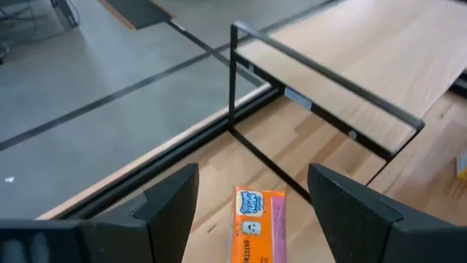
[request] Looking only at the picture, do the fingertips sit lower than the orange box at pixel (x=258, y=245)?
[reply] No.
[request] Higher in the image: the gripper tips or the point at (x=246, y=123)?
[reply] The point at (x=246, y=123) is higher in the image.
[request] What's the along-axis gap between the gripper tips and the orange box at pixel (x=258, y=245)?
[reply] Around 3 centimeters to go.
